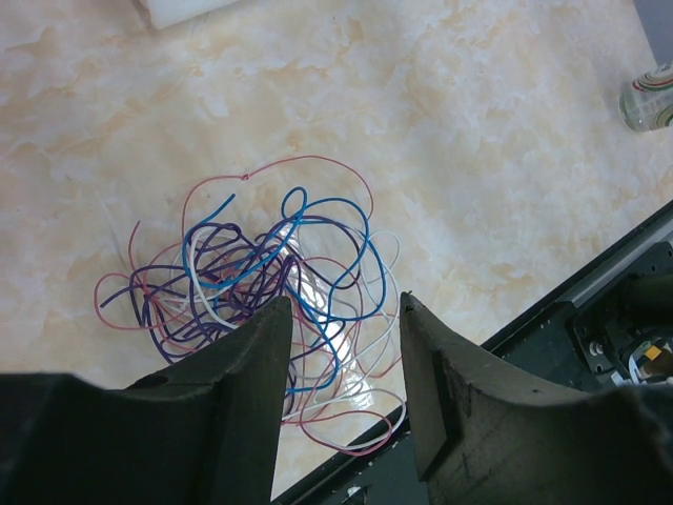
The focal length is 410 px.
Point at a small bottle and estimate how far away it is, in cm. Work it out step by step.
Location: (646, 100)
Edge pixels: (646, 74), (646, 129)
Size in pixels = 129 - 74 = 55 px
Real size: about 6.0 cm
Depth = focal length * real size / size in pixels = 410 * 6.0 / 55 = 44.7 cm
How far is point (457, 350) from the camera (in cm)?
9.2
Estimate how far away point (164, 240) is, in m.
0.25
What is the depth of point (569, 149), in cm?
42.3
